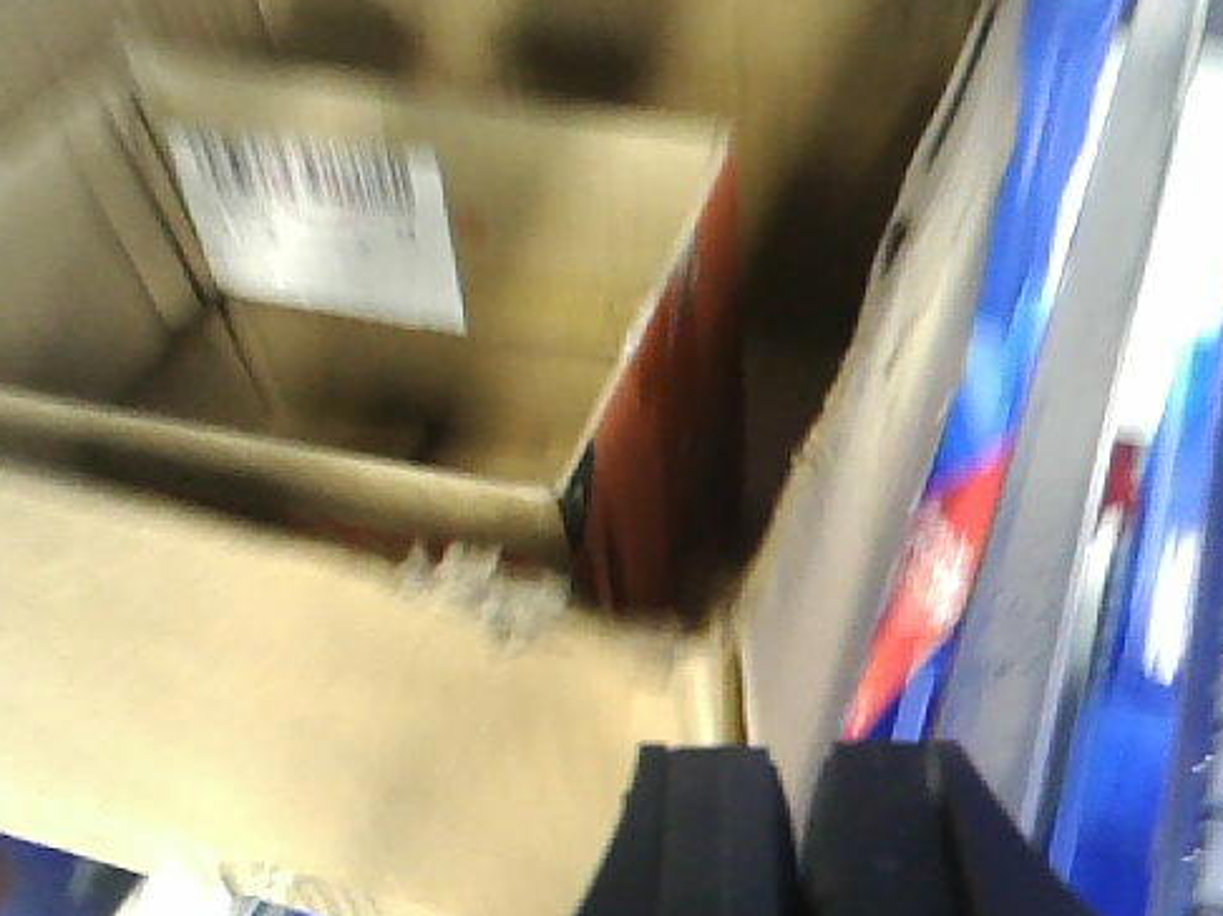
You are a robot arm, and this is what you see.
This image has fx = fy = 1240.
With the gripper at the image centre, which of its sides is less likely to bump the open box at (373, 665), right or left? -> right
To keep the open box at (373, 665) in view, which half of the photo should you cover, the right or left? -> right
